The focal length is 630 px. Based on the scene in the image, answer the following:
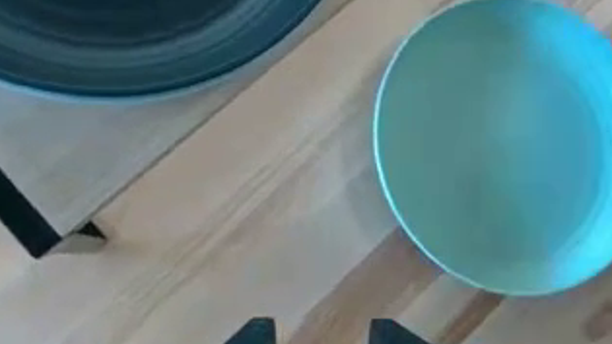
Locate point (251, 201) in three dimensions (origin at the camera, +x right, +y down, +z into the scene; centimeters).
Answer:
(-3.5, 1.9, 40.2)

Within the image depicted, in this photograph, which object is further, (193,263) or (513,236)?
(513,236)

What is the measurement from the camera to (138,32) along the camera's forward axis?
0.223 m

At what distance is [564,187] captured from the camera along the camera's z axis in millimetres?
456

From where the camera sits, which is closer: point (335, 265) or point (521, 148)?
point (335, 265)

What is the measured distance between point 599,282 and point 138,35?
38.0 centimetres

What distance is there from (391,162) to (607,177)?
0.541 ft

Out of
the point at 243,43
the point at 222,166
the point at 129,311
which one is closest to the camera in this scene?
the point at 243,43

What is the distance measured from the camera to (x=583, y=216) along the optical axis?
455mm

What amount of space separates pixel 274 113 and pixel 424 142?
0.103 meters

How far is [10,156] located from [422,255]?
28.2 cm

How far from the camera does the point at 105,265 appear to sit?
1.220 feet

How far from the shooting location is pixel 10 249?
35.9 centimetres

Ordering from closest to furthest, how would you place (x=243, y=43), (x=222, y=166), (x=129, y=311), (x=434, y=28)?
1. (x=243, y=43)
2. (x=129, y=311)
3. (x=222, y=166)
4. (x=434, y=28)

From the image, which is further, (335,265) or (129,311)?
(335,265)

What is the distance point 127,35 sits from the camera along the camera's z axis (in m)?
0.221

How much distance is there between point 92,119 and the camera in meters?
0.242

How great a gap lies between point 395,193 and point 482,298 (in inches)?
3.88

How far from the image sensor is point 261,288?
1.291 feet

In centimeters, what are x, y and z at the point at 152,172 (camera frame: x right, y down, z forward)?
(-9.6, 0.0, 38.9)

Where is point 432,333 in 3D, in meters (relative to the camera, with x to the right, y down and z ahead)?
(0.084, 0.108, 0.418)

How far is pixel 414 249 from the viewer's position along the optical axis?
16.73 inches

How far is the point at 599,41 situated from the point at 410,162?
0.526ft
